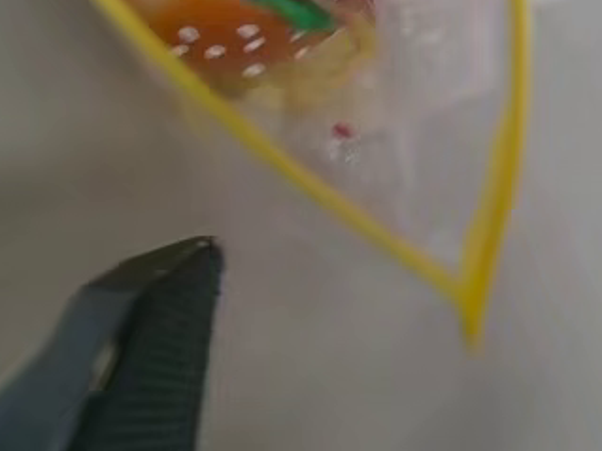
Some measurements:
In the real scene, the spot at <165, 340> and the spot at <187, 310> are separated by 0.8 centimeters, point to point.
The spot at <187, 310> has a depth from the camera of 8.8 centimeters.
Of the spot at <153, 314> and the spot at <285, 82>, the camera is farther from the spot at <285, 82>.
